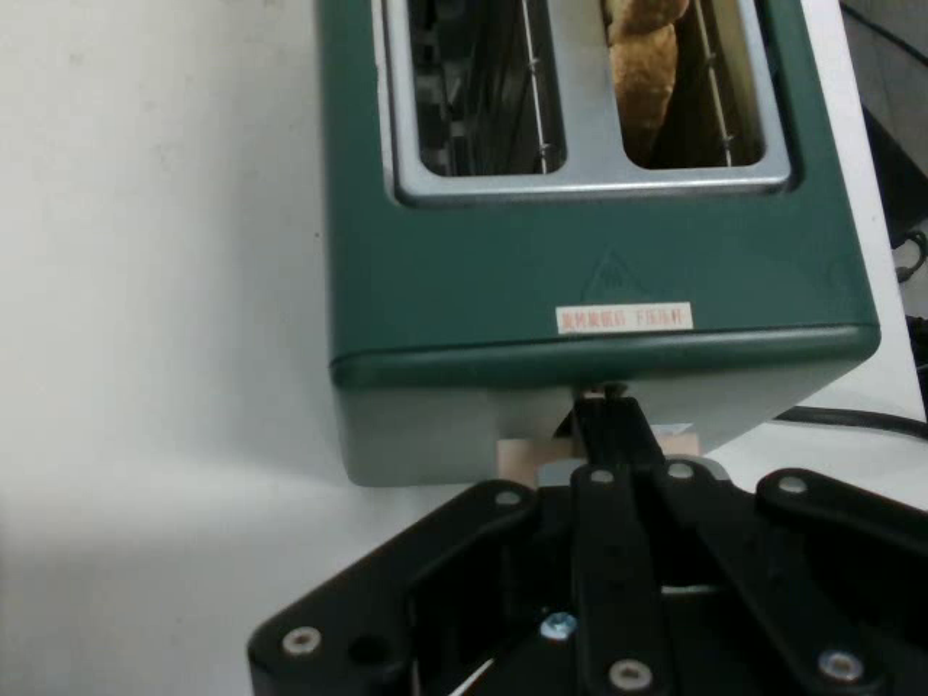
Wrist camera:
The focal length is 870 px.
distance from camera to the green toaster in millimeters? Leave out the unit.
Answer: 192
